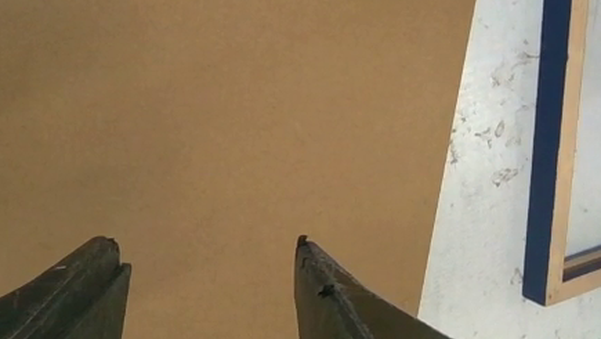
How far apart are the fingertips and the brown backing board located at (162, 17) (mm)? Return JSON.
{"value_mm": 154}
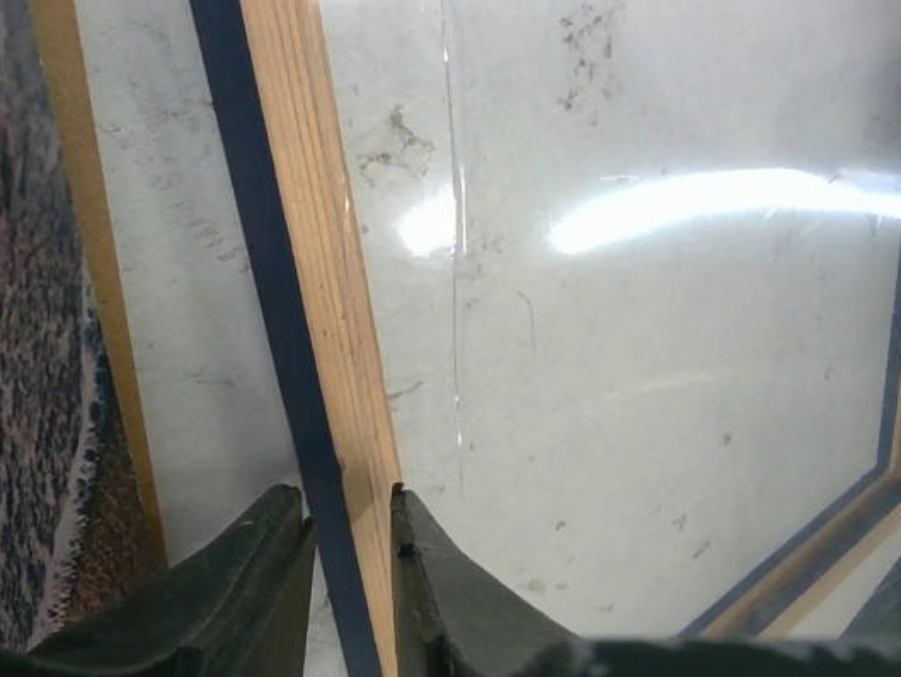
How far apart are the fingertips and the dark blue strip located at (271, 246) (mm)? Return JSON.
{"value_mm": 53}
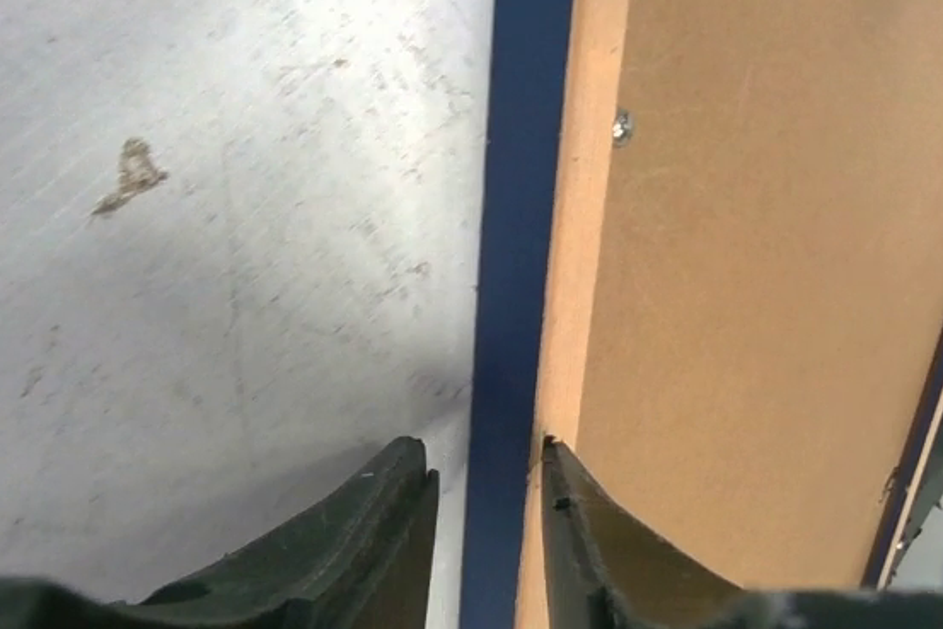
How far apart are the fingertips and the black strip located at (901, 476) (mm)? Return JSON.
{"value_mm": 368}
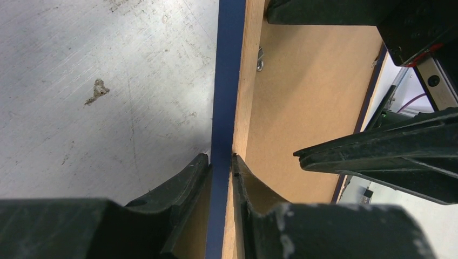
How far apart are the fingertips and the black strip located at (377, 69) (mm)? Return JSON.
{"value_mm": 343}
